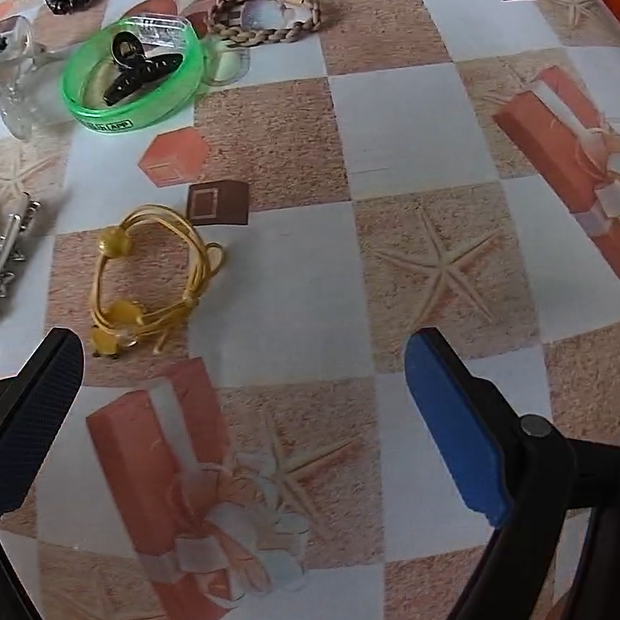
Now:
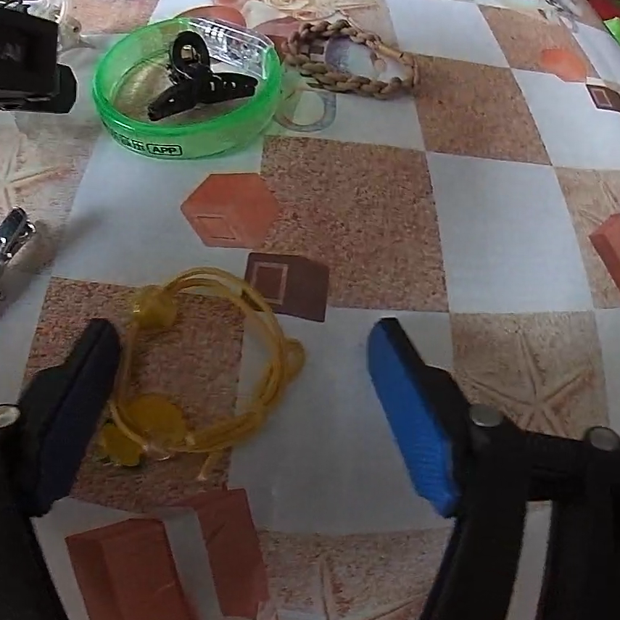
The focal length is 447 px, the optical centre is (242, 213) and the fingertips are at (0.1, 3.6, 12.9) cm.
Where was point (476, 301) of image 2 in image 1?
[376, 187]
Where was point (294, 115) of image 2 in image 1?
[216, 74]
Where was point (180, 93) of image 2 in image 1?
[126, 80]
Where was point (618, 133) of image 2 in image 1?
[526, 19]
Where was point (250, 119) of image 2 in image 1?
[180, 86]
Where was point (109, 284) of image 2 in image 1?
[95, 229]
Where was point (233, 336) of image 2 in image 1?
[182, 247]
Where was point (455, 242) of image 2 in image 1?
[356, 144]
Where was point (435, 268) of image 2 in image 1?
[337, 168]
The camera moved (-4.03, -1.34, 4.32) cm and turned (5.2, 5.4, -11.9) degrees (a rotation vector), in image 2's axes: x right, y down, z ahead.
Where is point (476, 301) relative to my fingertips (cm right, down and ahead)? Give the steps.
Same point in image 1: (376, 187)
Lens distortion: too large to triangulate
Depth by eye ≈ 12.8 cm
Right of the camera ≈ 7.5 cm
Down from the camera ≈ 2.8 cm
Offset = (right, down, depth) - fingertips = (7.5, 2.8, 12.8) - (0.1, 3.6, 12.9) = (7.4, -0.8, -0.1) cm
Would closing now pinch that exact spot? no
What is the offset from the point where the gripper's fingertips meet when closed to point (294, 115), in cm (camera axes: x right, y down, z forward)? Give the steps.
Same point in image 1: (216, 74)
Lens distortion: small
Corrected for the turn = (216, 74) rotated by (-5.2, -5.4, 11.9) degrees = (200, 110)
Shift in x = 200 - 294 = -94 px
Pixels from centre = 200 - 242 = -42 px
Depth = (focal length × move right - pixels from centre × move ahead) / shift = (447 × (-4.03) - (-42) × 4.32) / (-94) = (-1801.41 - (-181.44)) / (-94) = -1619.97 / (-94) = 17.2 cm
Right of the camera = (x - centre x) × depth / focal length = (294 - 242) × 17.2 / 447 = 2.0 cm
Down from the camera = (y - centre y) × depth / focal length = (115 - 213) × 17.2 / 447 = -3.8 cm
Offset = (right, down, depth) - fingertips = (2.0, -3.8, 17.2) - (0.1, 3.6, 12.9) = (1.9, -7.4, 4.3) cm
Would closing now pinch that exact spot? no
